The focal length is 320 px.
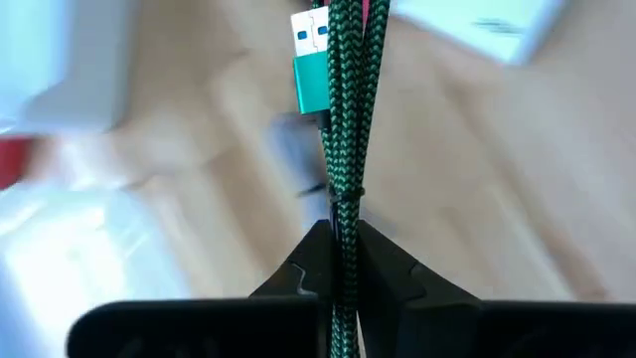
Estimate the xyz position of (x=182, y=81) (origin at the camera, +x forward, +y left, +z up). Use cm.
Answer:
(26.3, 11.3, 8.3)

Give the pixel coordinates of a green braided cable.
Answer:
(343, 119)

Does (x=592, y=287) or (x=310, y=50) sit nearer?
(x=310, y=50)

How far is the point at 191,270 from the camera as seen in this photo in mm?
275

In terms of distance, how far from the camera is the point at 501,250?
0.657 feet

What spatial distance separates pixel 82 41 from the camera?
22.9 centimetres

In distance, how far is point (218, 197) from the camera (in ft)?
0.86

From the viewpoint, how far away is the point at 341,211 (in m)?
0.09

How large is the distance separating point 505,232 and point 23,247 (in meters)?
0.45

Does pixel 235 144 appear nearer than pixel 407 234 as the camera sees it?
No

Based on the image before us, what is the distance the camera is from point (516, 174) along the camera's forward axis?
0.19 meters

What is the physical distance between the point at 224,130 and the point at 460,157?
0.17 m

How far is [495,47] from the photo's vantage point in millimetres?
188

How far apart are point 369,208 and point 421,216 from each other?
3.5 centimetres

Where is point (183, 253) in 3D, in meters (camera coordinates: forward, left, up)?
(0.277, 0.118, -0.061)

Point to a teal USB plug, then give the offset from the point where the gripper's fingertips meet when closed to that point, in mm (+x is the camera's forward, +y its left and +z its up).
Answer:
(309, 70), offset (-23, 13, 49)

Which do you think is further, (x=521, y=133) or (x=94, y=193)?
(x=94, y=193)

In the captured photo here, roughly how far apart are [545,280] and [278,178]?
0.19 metres

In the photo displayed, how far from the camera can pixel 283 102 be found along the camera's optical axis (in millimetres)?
237
